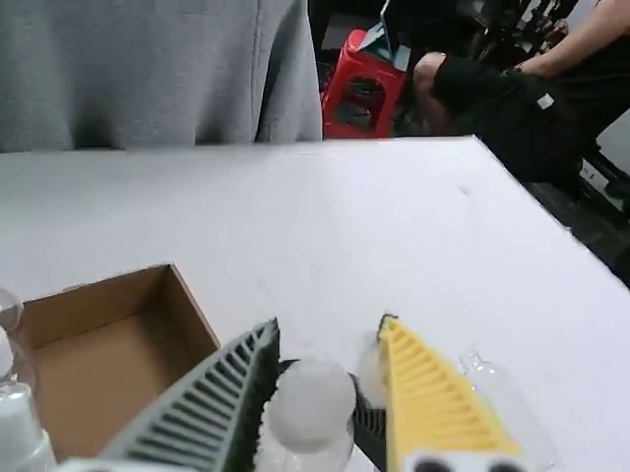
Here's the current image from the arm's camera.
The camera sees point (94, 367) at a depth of 307 millimeters.
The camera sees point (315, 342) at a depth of 375 millimeters.
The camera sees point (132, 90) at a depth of 433 millimeters.
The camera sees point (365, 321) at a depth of 401 millimeters.
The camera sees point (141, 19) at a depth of 397 millimeters.
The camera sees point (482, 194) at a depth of 562 millimeters.
